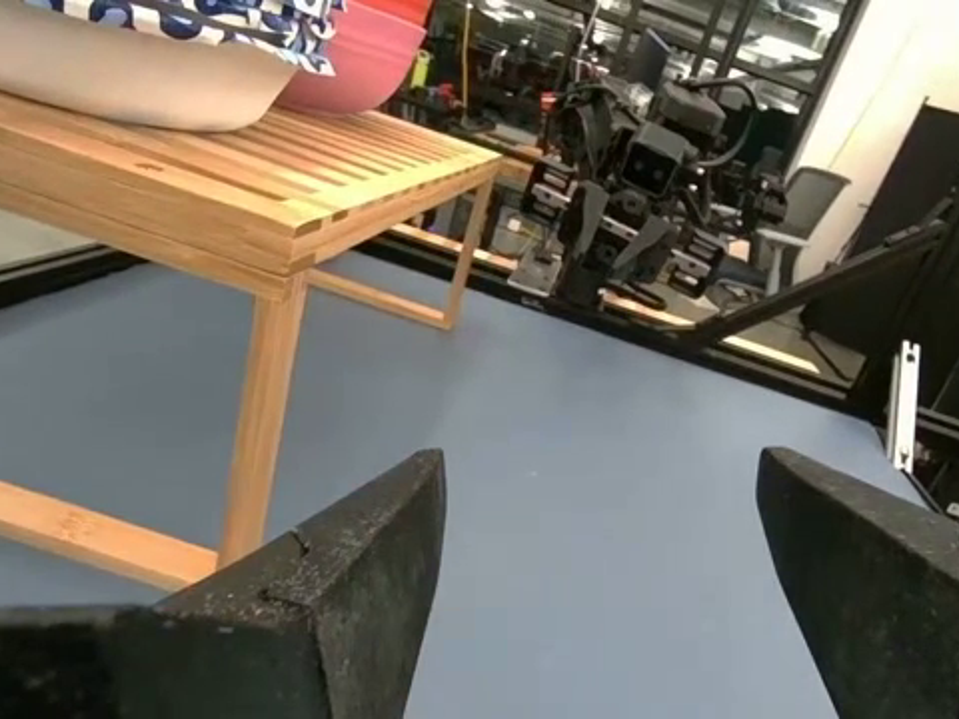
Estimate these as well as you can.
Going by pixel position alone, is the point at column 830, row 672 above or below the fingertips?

In the frame, the point at column 830, row 672 is below the fingertips.

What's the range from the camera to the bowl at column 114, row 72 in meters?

That's 0.225 metres.

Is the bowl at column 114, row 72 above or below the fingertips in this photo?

In the photo, the bowl at column 114, row 72 is above the fingertips.

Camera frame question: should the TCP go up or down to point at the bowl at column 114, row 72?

Go up.

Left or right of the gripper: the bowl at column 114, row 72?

Left, that's it.

